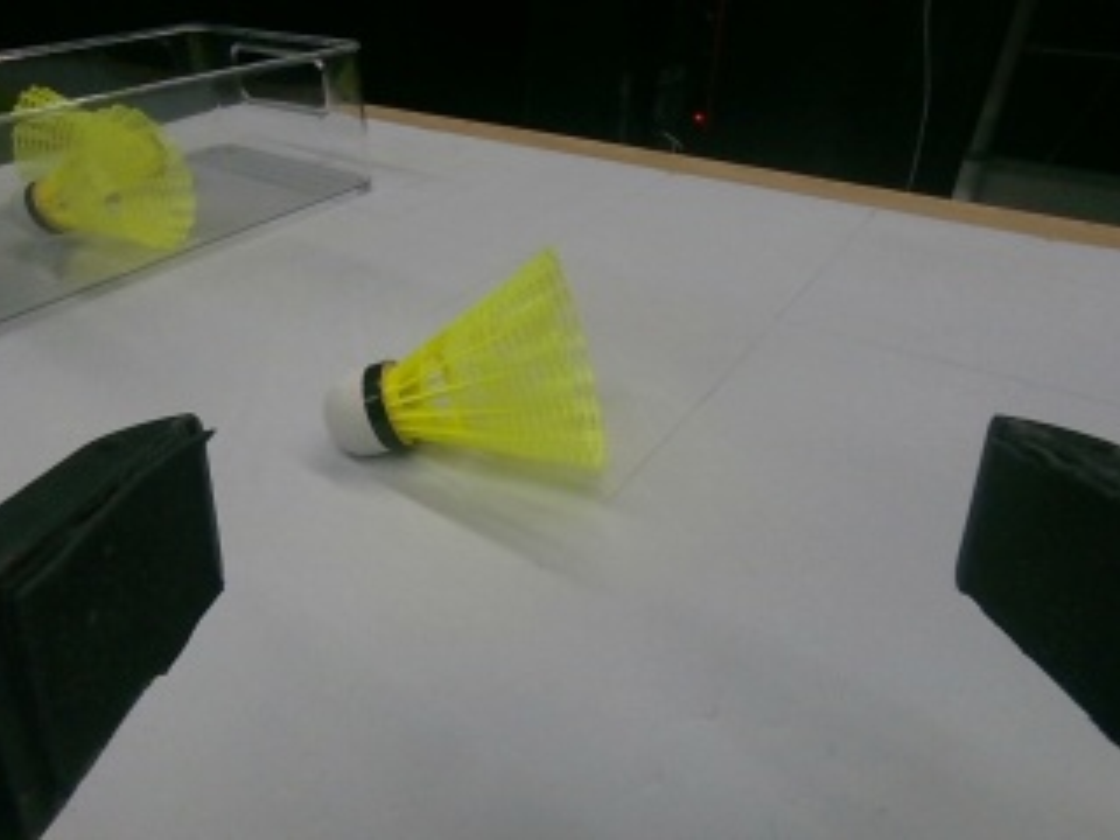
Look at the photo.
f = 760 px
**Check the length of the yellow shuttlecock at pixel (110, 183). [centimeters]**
7.3

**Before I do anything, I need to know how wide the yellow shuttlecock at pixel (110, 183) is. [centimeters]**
5.2

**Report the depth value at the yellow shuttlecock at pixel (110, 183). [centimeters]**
31.8

